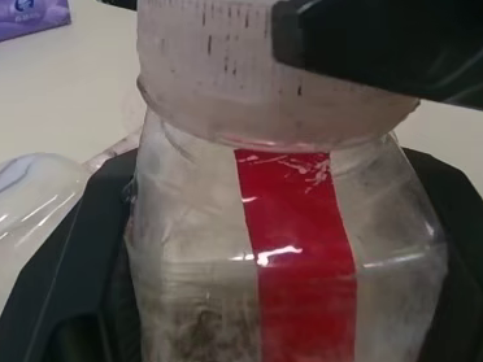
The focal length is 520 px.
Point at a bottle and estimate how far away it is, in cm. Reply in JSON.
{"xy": [287, 244], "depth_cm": 5.8}
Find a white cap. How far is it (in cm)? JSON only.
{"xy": [212, 79], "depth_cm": 5.9}
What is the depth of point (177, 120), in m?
0.06
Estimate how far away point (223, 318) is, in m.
0.06
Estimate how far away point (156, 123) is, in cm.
6.9
